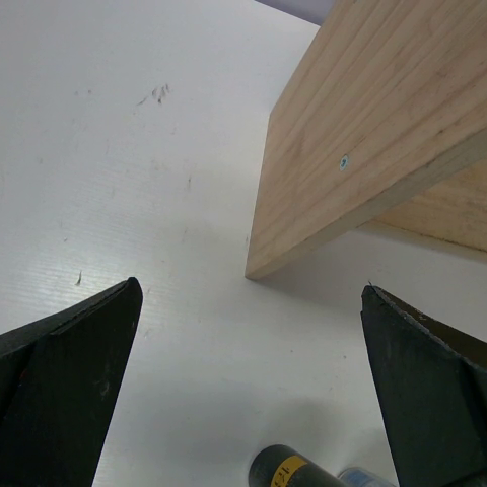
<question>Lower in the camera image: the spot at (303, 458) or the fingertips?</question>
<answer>The spot at (303, 458)</answer>
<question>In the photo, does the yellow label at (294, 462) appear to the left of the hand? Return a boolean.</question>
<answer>False</answer>
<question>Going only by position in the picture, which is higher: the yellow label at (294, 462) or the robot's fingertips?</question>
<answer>The robot's fingertips</answer>
